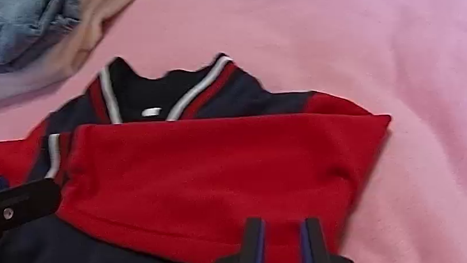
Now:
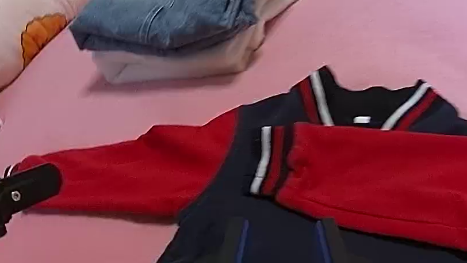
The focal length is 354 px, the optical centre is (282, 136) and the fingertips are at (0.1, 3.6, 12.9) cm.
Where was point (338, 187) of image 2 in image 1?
[112, 195]
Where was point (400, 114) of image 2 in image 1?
[189, 99]
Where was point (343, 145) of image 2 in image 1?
[121, 145]
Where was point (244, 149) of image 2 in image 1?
[44, 159]
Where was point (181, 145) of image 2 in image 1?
[0, 162]
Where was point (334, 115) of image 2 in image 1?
[123, 111]
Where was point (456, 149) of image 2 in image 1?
[243, 134]
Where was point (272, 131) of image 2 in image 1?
[60, 138]
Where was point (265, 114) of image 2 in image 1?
[64, 119]
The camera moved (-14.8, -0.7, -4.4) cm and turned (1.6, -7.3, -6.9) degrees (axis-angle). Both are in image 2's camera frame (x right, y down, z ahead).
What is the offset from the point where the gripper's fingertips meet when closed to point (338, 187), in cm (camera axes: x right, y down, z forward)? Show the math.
In image 1: (112, 195)
Lens distortion: too large to triangulate
Depth by eye ≈ 28.9 cm
Right of the camera = (x - centre x) * depth / focal length = (338 - 282) * 28.9 / 354 = 4.6 cm
Down from the camera = (y - centre y) * depth / focal length = (187 - 136) * 28.9 / 354 = 4.2 cm
Offset = (right, down, depth) - fingertips = (4.6, 4.2, 28.9) - (0.1, 3.6, 12.9) = (4.5, 0.6, 16.0) cm
Between the fingers? no
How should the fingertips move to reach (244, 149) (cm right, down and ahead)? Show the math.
In image 1: (44, 159)
Lens distortion: too large to triangulate
Depth by eye ≈ 34.2 cm
Right of the camera = (x - centre x) * depth / focal length = (244 - 282) * 34.2 / 354 = -3.7 cm
Down from the camera = (y - centre y) * depth / focal length = (149 - 136) * 34.2 / 354 = 1.3 cm
Offset = (right, down, depth) - fingertips = (-3.7, 1.3, 34.2) - (0.1, 3.6, 12.9) = (-3.8, -2.3, 21.3) cm
Between the fingers? no
